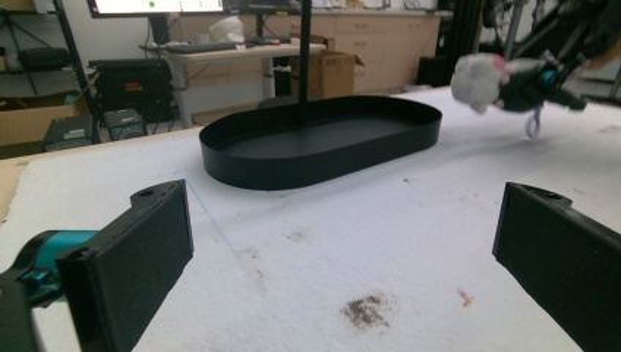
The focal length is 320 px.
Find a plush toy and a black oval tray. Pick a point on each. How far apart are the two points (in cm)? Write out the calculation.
Plush toy: at (514, 84), depth ≈ 33.6 cm
Black oval tray: at (286, 147), depth ≈ 36.3 cm
Difference across the image ≈ 25.4 cm
Depth difference = 36.3 - 33.6 = 2.7 cm
Total distance = sqrt(difference across the image^2 + depth difference^2) = sqrt(25.4^2 + 2.7^2) = 25.5 cm
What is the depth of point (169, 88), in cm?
248.5
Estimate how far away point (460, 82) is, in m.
0.348
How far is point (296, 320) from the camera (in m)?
0.158
